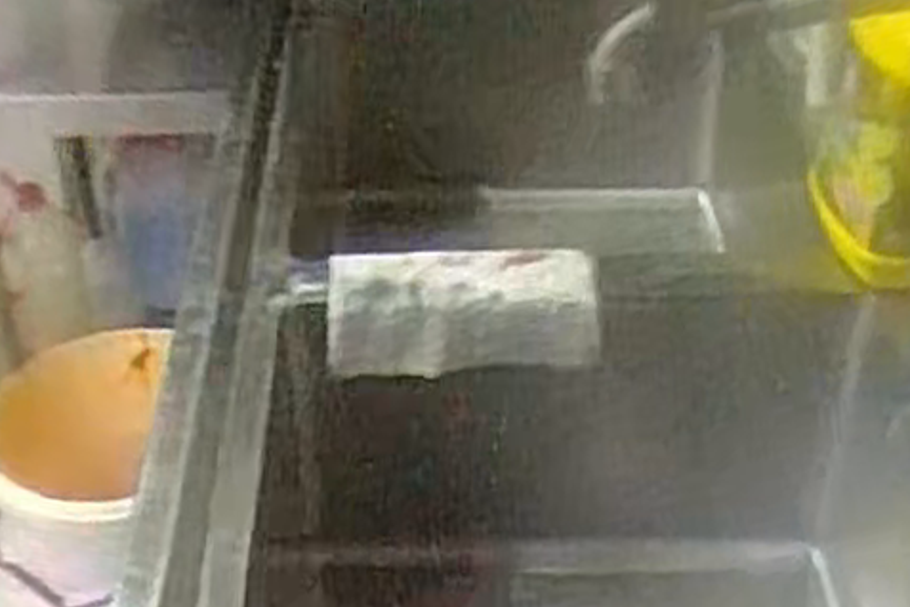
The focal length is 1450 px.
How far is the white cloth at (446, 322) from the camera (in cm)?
102.8
